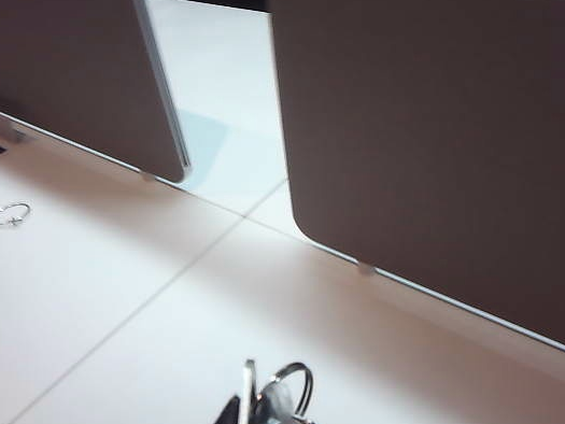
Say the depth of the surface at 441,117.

I'd estimate 39.9 cm.

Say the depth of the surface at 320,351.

I'd estimate 52.0 cm.

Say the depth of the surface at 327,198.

I'd estimate 54.6 cm.

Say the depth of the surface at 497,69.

I'd estimate 34.9 cm.

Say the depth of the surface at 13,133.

I'd estimate 97.2 cm.

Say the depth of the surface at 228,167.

I'd estimate 80.7 cm.

